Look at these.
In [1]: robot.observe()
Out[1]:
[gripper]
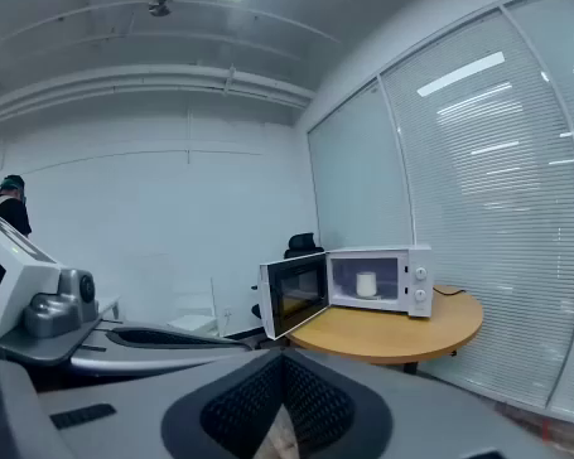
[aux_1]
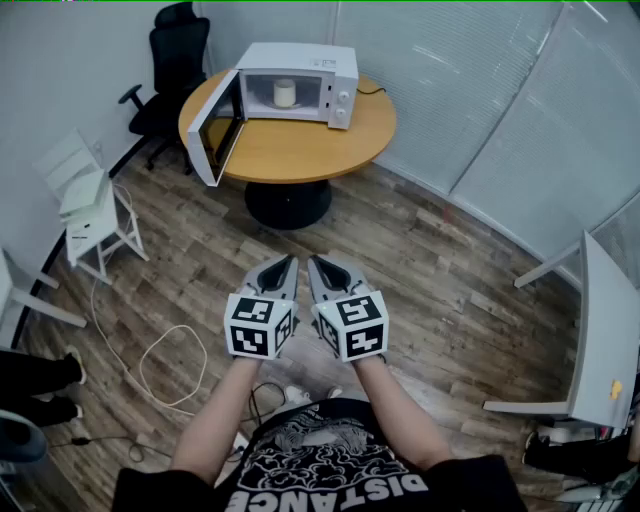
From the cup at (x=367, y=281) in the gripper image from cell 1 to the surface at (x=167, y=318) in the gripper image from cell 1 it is 2.0 metres.
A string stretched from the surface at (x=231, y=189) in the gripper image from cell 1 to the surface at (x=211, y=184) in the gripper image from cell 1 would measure 0.2 metres.
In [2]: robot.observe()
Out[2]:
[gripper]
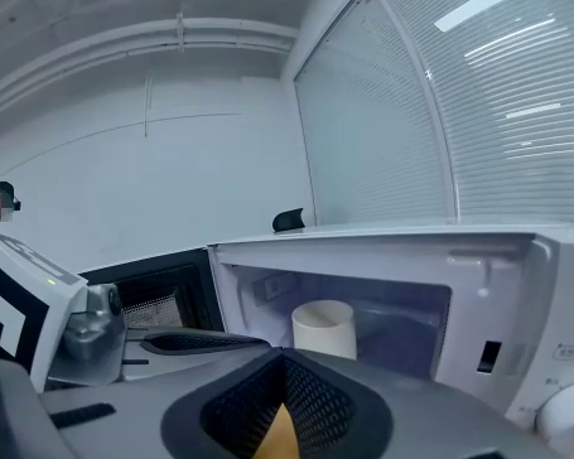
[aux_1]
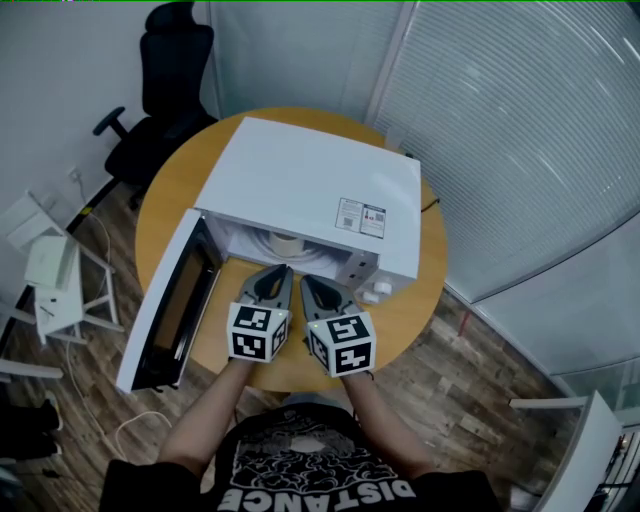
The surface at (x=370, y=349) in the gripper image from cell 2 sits 0.3 metres from the camera.
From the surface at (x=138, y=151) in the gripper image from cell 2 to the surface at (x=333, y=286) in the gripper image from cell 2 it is 2.0 metres.
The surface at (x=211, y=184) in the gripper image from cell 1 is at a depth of 2.1 metres.
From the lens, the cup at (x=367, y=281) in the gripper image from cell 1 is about 0.8 metres away.
